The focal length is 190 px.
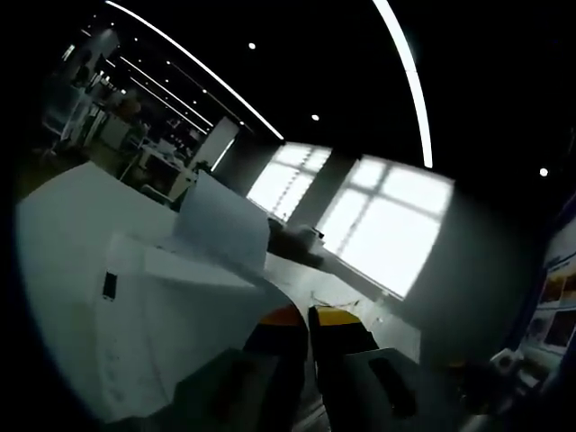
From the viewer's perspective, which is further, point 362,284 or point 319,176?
point 319,176

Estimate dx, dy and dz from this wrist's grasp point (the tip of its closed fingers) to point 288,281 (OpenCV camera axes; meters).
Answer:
(-0.081, 0.283, 0.812)

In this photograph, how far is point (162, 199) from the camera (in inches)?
41.77

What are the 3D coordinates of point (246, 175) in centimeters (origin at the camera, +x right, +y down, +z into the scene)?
(-167.7, -115.5, 517.7)

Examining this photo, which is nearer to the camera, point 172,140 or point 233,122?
point 172,140

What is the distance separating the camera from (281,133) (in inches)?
172.21

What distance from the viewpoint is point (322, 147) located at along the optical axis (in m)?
3.869

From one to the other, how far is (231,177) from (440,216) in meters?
5.521

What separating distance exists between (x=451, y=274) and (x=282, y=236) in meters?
2.378

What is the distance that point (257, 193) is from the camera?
4491mm

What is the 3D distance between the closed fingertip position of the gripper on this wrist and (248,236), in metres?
0.293

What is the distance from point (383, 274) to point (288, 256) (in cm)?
131.2

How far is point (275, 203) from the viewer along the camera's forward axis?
12.964 ft

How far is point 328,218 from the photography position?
3.083 metres

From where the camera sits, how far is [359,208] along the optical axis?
2.852m

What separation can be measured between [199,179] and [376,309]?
1.501 meters

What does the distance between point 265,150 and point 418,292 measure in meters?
5.006

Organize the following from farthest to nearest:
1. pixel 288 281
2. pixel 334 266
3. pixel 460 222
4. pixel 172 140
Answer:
pixel 172 140, pixel 334 266, pixel 460 222, pixel 288 281

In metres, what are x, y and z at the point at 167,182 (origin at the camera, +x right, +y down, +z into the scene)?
(-2.366, -0.588, 2.618)

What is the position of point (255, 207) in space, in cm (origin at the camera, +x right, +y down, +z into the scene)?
(-11.7, -2.1, 43.8)

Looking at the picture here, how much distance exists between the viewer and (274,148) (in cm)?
495.5

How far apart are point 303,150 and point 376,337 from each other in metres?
4.055

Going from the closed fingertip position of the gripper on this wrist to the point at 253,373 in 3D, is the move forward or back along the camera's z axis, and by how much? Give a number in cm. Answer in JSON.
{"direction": "back", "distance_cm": 7.8}

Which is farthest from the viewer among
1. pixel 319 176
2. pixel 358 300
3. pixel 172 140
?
pixel 172 140

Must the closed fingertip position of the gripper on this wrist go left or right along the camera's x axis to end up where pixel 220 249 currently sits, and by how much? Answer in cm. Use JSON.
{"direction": "left", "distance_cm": 15.4}

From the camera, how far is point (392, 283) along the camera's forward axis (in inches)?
84.24
